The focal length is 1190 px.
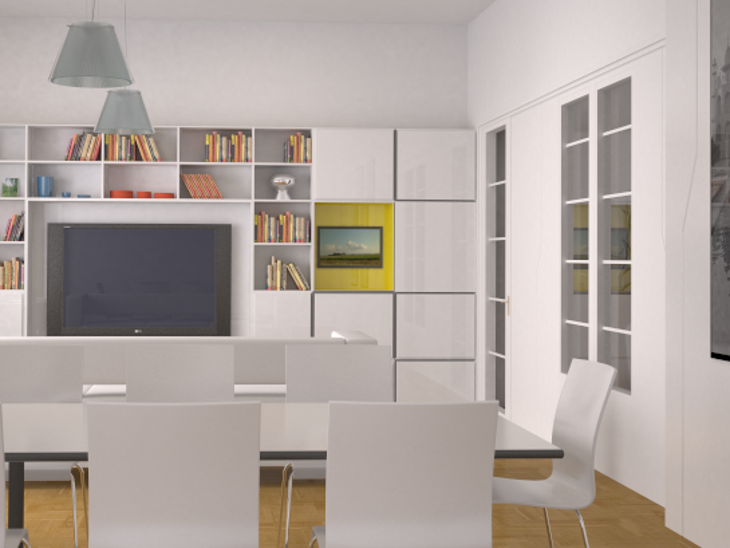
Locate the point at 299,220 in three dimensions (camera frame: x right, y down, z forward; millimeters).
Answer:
(-592, -483, 10653)

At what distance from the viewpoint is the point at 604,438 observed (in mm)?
7405

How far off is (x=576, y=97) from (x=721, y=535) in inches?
136

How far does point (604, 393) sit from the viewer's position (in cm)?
425

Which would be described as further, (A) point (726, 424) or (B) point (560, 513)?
(B) point (560, 513)

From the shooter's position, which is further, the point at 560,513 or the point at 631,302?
the point at 631,302

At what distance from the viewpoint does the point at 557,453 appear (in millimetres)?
3791

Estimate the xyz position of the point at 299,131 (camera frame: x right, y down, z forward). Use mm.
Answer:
(-606, -1308, 10889)

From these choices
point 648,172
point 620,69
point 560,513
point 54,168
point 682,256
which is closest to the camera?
point 682,256

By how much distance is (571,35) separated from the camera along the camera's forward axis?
8.04 m

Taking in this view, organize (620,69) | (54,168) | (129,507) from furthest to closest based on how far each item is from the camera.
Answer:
(54,168)
(620,69)
(129,507)

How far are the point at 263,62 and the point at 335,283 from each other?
2.15 m

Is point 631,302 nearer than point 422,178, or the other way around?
point 631,302

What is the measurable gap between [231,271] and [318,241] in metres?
0.85

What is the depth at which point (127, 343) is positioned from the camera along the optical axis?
667 centimetres

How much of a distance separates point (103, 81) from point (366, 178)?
14.6ft

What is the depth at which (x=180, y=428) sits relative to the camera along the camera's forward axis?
3204mm

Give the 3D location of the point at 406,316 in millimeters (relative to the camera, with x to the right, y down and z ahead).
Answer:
(368, 383, 10745)

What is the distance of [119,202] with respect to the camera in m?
10.7

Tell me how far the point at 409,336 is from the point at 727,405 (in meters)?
5.57

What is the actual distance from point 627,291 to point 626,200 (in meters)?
0.54

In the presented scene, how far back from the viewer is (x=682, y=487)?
5817 millimetres

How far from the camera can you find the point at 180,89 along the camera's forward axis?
10829 mm
